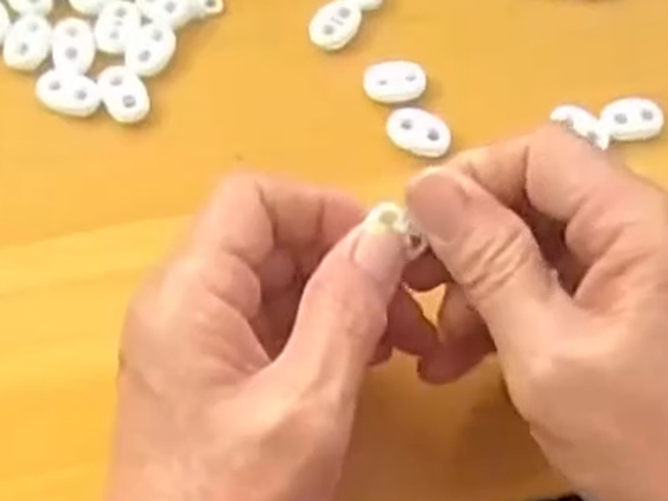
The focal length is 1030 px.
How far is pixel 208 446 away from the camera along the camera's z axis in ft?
0.806

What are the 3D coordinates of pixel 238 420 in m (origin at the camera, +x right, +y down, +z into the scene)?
(-0.023, 0.040, 0.245)

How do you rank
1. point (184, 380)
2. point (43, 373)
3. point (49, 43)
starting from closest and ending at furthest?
point (184, 380), point (43, 373), point (49, 43)

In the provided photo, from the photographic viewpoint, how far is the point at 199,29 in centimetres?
38.0

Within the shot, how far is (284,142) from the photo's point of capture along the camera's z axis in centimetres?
36.8

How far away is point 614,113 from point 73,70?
0.196 metres

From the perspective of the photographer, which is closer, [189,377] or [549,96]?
[189,377]

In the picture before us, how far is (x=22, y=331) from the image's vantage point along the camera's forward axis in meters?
0.331

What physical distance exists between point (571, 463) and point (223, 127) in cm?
17.5

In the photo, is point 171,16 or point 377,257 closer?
point 377,257

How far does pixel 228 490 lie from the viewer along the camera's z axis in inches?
9.53

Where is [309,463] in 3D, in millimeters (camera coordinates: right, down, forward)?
(-6, 50, 246)

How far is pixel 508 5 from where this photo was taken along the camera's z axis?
400mm

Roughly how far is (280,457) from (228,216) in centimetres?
6.5

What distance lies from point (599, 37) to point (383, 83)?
0.090 m

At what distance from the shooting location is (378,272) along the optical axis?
0.893 ft

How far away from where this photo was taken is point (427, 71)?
1.253 ft

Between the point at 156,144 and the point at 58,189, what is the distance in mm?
38

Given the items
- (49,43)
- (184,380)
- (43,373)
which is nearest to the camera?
(184,380)

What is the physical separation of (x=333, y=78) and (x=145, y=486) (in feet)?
0.602

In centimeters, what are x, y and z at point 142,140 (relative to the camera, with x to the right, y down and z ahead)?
(-6.8, -3.9, 36.2)

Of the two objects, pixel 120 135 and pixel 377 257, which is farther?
pixel 120 135

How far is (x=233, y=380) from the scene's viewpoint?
0.835 ft
